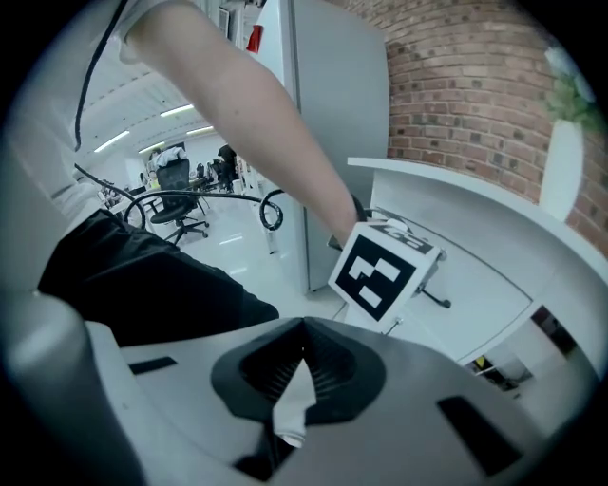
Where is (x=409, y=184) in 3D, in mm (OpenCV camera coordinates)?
(169, -96, 190)

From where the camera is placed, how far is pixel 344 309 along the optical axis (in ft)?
2.530

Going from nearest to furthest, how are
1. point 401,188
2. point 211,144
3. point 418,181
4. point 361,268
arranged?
point 361,268
point 418,181
point 401,188
point 211,144

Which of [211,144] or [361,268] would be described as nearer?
[361,268]

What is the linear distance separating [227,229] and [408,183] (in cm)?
200.4

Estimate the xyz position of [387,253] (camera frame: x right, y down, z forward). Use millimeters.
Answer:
(57, 6, 91)

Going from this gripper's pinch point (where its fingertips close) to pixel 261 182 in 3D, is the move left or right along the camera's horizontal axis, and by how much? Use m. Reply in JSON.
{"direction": "left", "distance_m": 0.285}

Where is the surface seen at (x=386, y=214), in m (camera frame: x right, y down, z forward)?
(0.158, -0.058, 0.253)

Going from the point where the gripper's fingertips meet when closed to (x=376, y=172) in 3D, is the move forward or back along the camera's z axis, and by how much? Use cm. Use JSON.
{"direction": "forward", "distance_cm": 13.6}

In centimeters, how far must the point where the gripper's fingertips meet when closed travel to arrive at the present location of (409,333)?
31.7

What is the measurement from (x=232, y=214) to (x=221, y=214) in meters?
0.209

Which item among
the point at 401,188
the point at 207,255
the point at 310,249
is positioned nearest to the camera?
the point at 401,188

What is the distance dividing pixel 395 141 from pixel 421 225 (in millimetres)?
727

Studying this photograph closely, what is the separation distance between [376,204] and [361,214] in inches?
5.44

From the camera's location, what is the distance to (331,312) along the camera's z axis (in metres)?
0.767

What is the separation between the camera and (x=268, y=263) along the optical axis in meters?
1.187

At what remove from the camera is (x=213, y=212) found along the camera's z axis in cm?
238.6

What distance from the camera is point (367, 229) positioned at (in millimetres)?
104

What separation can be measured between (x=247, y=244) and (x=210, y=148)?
5037 mm

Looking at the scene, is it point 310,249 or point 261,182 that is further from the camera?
point 261,182

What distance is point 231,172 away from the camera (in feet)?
11.066

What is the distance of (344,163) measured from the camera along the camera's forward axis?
0.543 meters

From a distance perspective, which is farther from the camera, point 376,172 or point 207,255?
point 207,255

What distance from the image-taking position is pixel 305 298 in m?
0.865

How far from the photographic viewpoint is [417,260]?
0.076m

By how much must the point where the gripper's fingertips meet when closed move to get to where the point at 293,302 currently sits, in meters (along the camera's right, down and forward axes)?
(-0.063, 0.304, 0.748)

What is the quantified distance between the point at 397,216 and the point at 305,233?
42.3 centimetres
